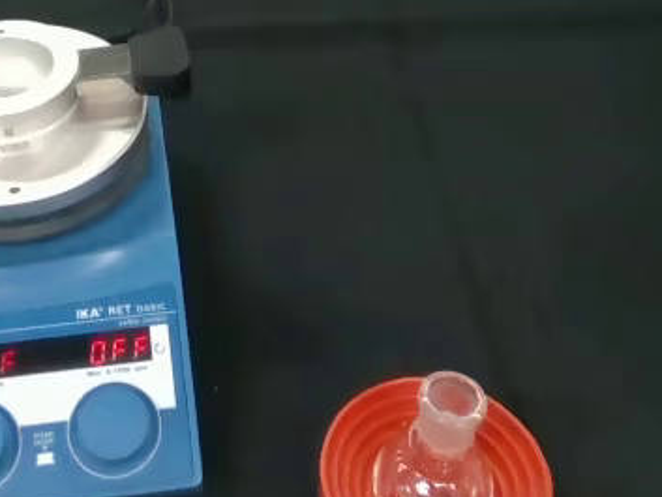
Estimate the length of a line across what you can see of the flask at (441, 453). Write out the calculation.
Actual size ≈ 4.2 cm
Endpoints: (379, 453), (481, 453)
Size in pixels = 481 - 379 = 102 px
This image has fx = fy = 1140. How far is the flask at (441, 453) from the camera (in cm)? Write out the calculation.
Distance from the camera = focal length * actual size / size in pixels = 1140 * 4.2 / 102 = 46.9 cm
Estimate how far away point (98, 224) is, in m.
0.57
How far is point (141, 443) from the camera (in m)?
0.50
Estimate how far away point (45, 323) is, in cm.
53.9
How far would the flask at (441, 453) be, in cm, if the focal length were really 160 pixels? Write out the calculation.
Distance from the camera = focal length * actual size / size in pixels = 160 * 4.2 / 102 = 6.6 cm
